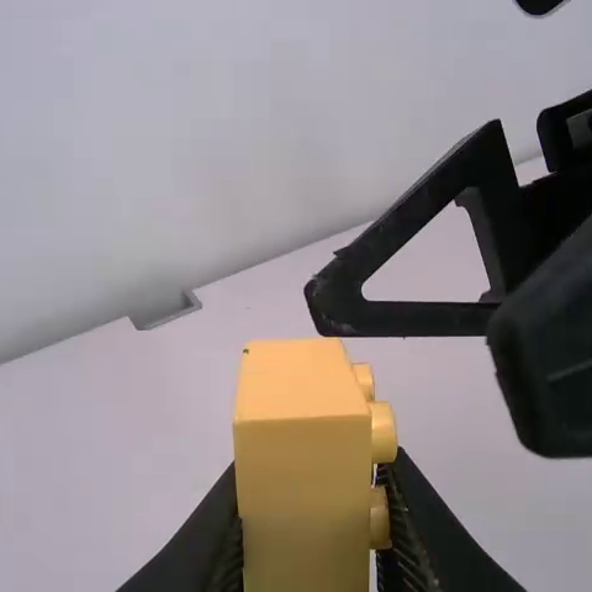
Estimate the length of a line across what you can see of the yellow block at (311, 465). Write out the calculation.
Physical size ≈ 1.8 cm
Opposite edges: (236, 465), (371, 465)
Apparent size = 371 - 236 = 135 px
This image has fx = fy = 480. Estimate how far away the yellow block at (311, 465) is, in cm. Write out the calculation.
Depth = focal length * physical size / apparent size = 480 * 1.8 / 135 = 6.4 cm
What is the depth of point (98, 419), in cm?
36.7
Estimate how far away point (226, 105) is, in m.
0.430
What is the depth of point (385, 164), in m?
0.590
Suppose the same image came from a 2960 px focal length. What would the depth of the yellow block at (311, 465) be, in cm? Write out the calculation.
Depth = focal length * physical size / apparent size = 2960 * 1.8 / 135 = 39.5 cm
